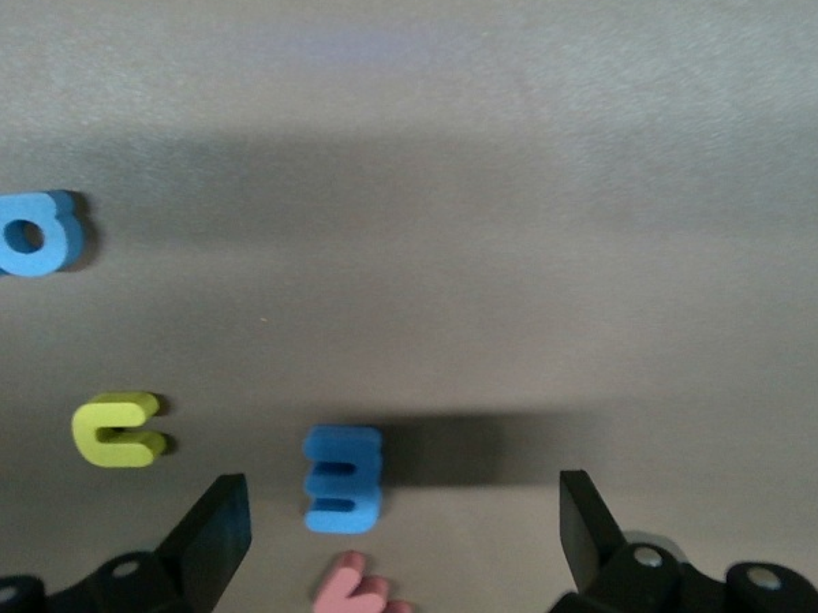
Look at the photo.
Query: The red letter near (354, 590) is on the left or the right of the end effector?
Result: left
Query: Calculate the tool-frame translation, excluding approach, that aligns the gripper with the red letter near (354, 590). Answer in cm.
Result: 1.9 centimeters to the left, then 4.9 centimeters down
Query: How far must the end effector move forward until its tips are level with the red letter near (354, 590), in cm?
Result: approximately 1.6 centimeters
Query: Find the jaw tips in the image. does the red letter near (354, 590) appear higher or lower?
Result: lower
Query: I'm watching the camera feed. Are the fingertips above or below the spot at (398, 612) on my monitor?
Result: above
